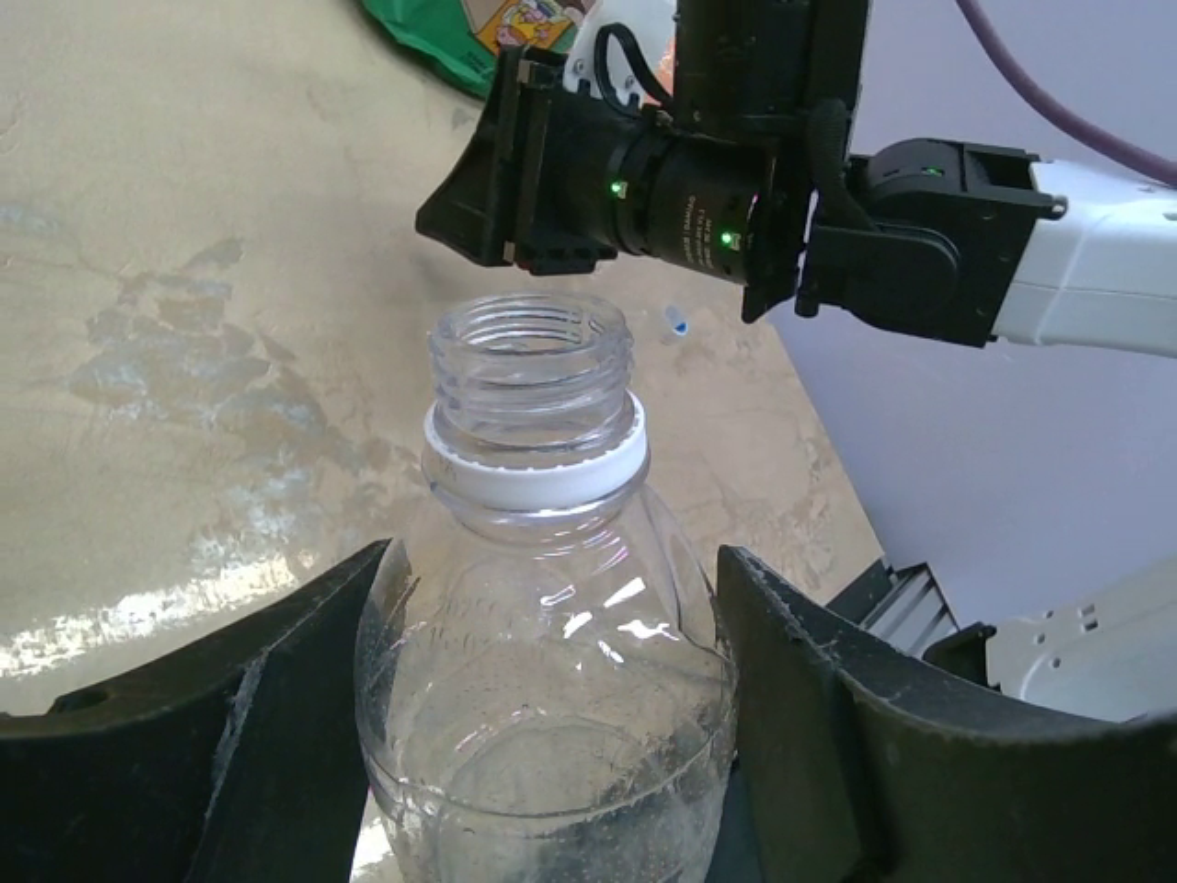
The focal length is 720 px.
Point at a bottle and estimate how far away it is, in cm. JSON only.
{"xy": [545, 672], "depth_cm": 9.5}
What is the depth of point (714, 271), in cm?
30.4
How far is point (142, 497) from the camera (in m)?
0.286
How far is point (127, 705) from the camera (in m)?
0.071
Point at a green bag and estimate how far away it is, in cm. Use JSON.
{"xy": [460, 35], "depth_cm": 49.9}
